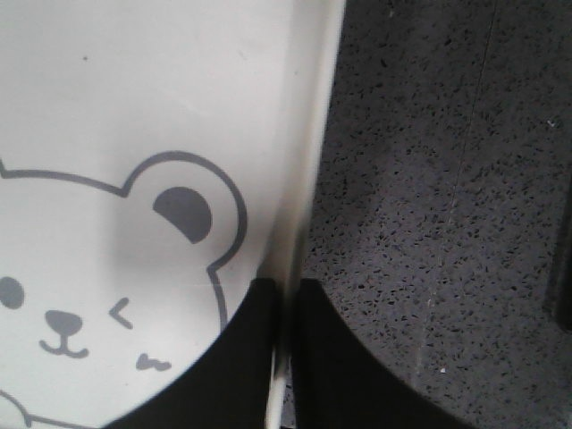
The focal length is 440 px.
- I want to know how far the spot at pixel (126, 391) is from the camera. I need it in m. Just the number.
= 0.138
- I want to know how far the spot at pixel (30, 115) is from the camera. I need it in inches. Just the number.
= 4.8
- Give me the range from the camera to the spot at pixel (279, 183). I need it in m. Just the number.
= 0.121
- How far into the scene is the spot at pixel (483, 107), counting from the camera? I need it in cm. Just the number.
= 22.5
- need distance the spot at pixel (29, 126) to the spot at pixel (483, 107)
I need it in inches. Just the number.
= 7.9
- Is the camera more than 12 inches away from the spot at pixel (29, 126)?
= No
